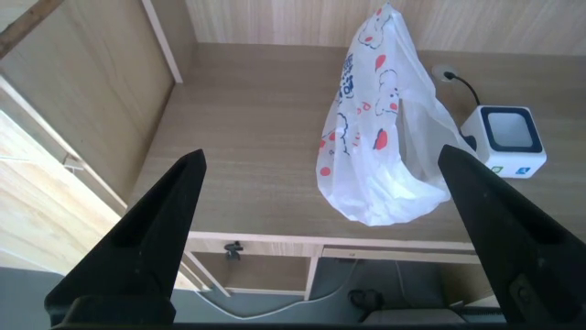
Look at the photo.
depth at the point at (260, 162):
53.3 centimeters.
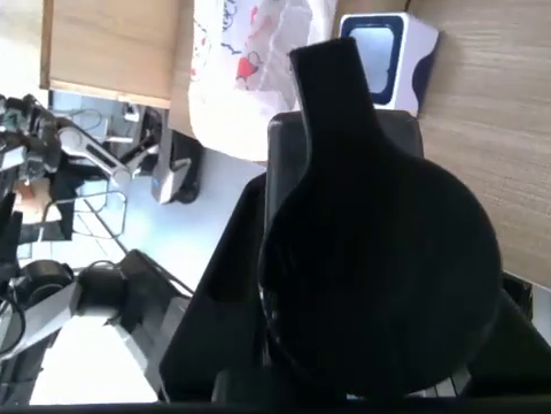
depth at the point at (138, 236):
304.2 centimeters.
